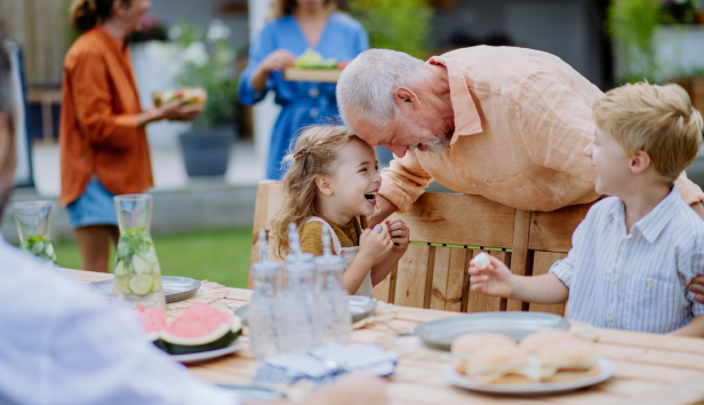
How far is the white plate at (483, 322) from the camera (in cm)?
341.8
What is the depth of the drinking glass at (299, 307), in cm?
327.2
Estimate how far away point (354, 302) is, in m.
3.598
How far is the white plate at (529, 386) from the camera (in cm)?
312.7
